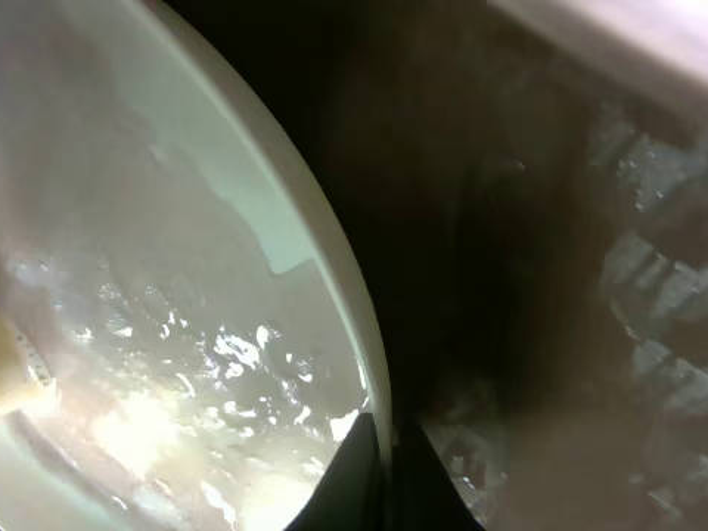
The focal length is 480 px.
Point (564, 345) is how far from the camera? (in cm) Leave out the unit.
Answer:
8.2
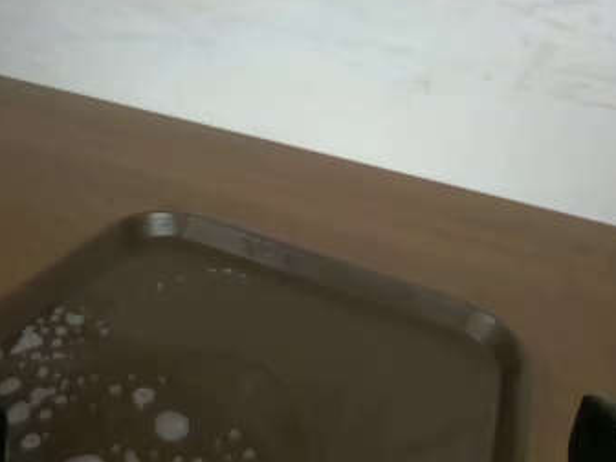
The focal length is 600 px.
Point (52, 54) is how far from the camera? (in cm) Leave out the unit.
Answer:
68.7
